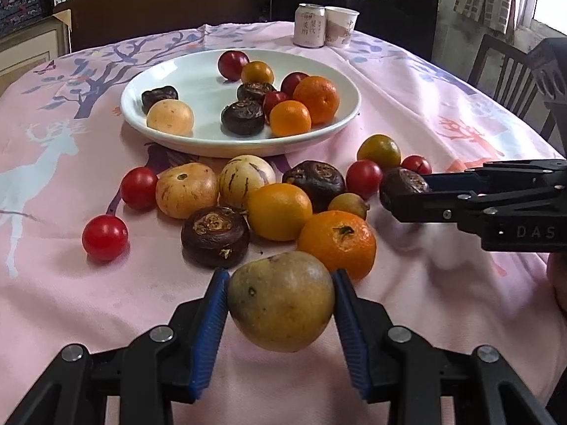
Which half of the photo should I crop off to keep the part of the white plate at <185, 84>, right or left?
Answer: Right.
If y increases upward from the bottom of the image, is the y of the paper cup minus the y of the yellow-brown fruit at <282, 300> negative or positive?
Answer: Positive.
